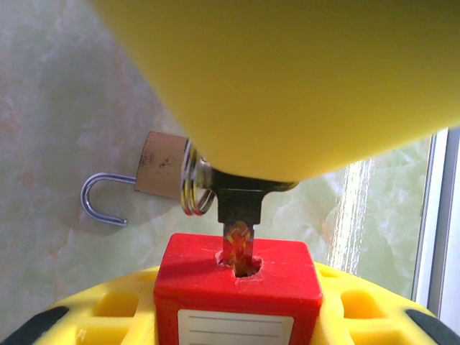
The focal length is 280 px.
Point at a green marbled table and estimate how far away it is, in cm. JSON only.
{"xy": [65, 93], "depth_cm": 24.1}
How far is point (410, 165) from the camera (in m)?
0.226
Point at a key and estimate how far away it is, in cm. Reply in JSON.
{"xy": [237, 240], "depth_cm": 7.0}
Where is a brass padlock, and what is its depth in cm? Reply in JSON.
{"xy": [162, 165], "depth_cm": 21.0}
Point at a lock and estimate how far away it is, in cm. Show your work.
Position in the image: (287, 277)
Edge pixels: (154, 289), (321, 289)
Span in the image = 321 - 154 = 167 px
Actual span ≈ 3.8 cm
Depth = focal length * actual span / span in the image = 280 * 3.8 / 167 = 6.4 cm
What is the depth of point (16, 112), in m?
0.238
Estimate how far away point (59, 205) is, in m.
0.222
